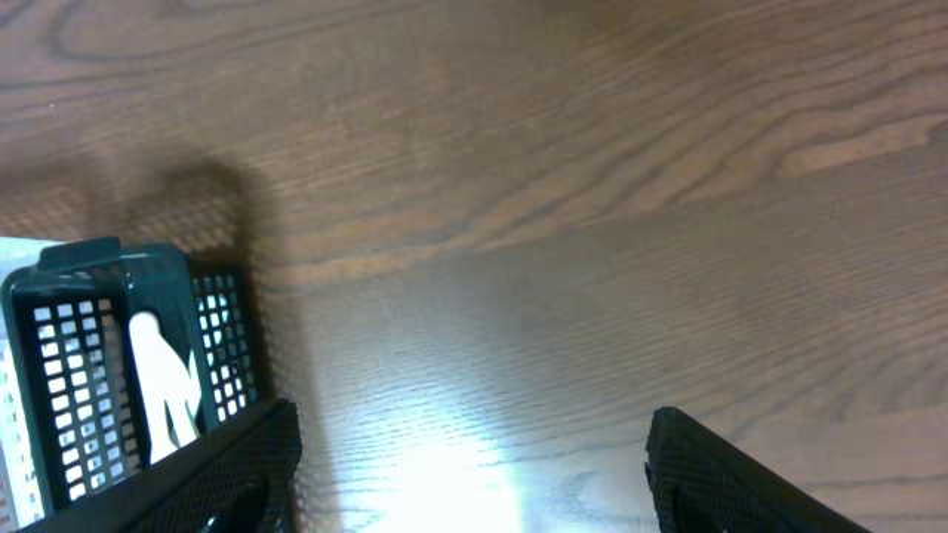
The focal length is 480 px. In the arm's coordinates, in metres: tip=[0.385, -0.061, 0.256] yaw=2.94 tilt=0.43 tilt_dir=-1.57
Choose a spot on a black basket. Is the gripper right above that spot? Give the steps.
Black basket: pixel (74, 296)
Spot straight below the gripper: (502, 307)
Error right in the image ≈ -0.308 m
Error up in the image ≈ 0.007 m
Image right, in the arm's axes = (cos(yaw), sin(yaw)) = (cos(2.94), sin(2.94)) = (-0.980, 0.200)
Image up, in the arm's axes = (-sin(yaw), cos(yaw)) = (-0.200, -0.980)
Move = error right × image right + error up × image up = -0.308 × (-0.980, 0.200) + 0.007 × (-0.200, -0.980) = (0.300, -0.068) m
Goal = tip + move = (0.385, -0.061) + (0.300, -0.068) = (0.685, -0.129) m
Length of the move = √(0.300² + (-0.068)²) = 0.308 m
Lined up (within 0.02 m)? 0.308 ≥ 0.02, so no
